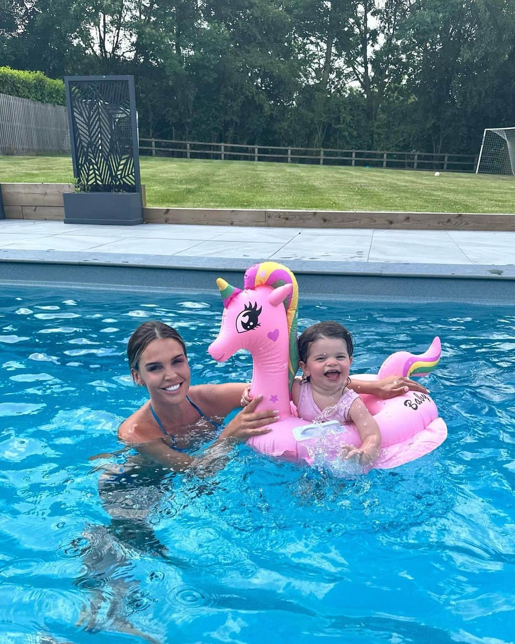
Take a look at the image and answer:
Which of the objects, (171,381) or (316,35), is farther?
(316,35)

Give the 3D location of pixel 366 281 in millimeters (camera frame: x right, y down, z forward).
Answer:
(1270, -473, 6730)

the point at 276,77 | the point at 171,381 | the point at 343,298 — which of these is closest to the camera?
the point at 171,381

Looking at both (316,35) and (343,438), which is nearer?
(343,438)

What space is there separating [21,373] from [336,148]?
3437cm

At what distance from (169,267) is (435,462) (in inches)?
182

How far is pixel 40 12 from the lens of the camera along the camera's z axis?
32250mm

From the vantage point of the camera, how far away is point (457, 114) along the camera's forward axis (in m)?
34.5

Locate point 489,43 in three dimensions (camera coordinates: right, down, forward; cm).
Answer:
(1243, -1491, 3108)

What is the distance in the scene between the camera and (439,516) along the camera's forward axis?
2.80 m

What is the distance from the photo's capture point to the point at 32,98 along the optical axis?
947 inches

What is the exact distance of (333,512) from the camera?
2.79 meters

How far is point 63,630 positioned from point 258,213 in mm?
9678

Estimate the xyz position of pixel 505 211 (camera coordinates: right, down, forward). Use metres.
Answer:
(5.30, -2.36, 12.40)

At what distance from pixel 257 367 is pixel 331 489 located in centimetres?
72

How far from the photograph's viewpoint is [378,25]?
3678cm

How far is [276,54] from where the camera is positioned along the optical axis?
3566 centimetres

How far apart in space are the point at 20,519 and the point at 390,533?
1.79 metres

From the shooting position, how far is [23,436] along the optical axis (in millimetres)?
3670

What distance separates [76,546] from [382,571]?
4.46ft

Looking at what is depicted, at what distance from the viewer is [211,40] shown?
1273 inches

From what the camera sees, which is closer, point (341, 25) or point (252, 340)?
point (252, 340)

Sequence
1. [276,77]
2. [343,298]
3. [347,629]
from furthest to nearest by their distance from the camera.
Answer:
[276,77]
[343,298]
[347,629]
